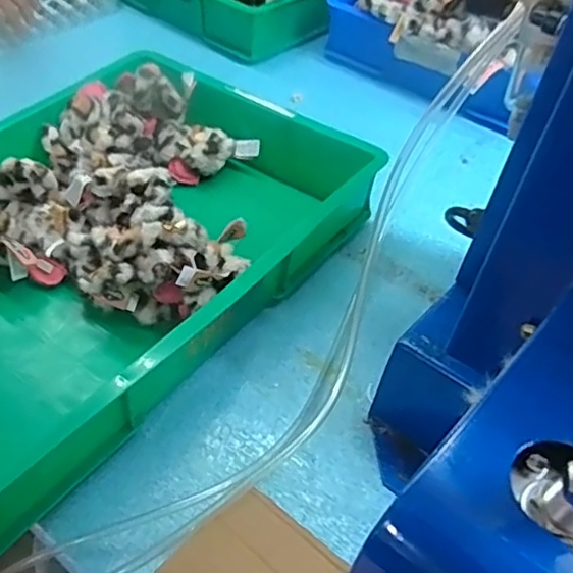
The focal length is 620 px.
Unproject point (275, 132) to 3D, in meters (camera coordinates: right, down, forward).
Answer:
(-0.017, -0.173, 0.730)

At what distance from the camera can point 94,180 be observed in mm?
607

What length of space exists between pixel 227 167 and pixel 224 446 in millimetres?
372

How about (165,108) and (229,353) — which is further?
(165,108)

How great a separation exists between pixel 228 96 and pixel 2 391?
0.427 metres

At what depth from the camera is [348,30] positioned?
96.1 centimetres

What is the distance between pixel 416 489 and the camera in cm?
16.7

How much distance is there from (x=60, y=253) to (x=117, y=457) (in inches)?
8.82

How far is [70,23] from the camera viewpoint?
1.046 metres

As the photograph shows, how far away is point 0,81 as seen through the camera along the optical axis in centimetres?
97.1

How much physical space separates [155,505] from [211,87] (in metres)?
0.500

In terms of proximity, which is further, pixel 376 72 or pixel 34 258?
pixel 376 72

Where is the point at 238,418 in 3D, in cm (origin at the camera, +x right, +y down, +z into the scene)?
(-4.4, 11.6, 52.8)

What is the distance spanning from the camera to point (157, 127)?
2.511ft

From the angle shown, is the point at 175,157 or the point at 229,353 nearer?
the point at 229,353

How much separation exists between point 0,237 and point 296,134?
0.338 metres

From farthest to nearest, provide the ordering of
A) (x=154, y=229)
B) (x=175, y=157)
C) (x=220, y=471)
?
(x=175, y=157), (x=154, y=229), (x=220, y=471)

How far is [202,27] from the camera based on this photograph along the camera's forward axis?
3.316ft

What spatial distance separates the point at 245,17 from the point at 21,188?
1.505ft

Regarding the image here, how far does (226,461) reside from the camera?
0.497 meters

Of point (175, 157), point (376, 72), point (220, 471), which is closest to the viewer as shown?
point (220, 471)

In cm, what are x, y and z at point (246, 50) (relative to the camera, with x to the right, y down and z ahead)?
(-6.8, -35.0, 97.0)

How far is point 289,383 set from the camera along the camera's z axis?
1.828ft
